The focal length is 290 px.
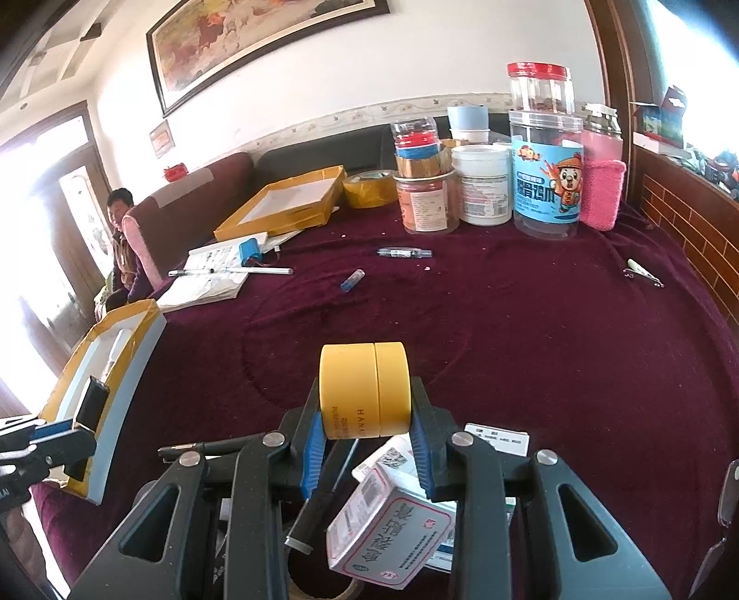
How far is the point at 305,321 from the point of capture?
0.924ft

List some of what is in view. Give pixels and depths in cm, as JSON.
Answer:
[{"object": "yellow tape roll", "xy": [365, 388], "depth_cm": 9.6}, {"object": "small carton", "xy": [388, 526], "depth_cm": 8.0}]

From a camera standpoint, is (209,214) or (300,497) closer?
(300,497)

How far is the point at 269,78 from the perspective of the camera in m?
1.28

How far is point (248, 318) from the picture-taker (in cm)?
30.8

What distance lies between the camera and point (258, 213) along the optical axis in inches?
24.44

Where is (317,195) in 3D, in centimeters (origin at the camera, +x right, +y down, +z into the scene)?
(-12.3, -27.2, 63.0)

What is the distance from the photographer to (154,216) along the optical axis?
3.413ft

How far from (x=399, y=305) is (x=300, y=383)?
11.7 centimetres

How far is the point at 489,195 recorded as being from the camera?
33.1 centimetres

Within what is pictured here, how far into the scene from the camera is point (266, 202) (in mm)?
663

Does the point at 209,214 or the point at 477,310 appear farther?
the point at 209,214

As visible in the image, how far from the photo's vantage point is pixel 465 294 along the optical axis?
10.35 inches

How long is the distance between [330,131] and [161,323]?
1.60 meters

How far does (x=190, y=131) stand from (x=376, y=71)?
1520 mm

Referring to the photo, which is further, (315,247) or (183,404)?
(315,247)

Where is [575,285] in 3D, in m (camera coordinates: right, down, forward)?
(0.213, -0.026, 0.235)

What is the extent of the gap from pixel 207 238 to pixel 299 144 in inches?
30.70
